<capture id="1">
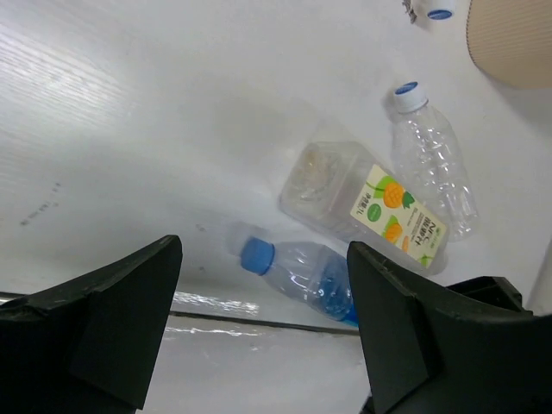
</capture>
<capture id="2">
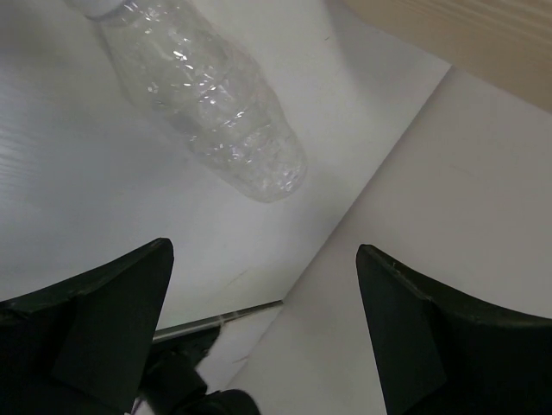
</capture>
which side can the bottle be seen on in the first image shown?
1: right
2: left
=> 1
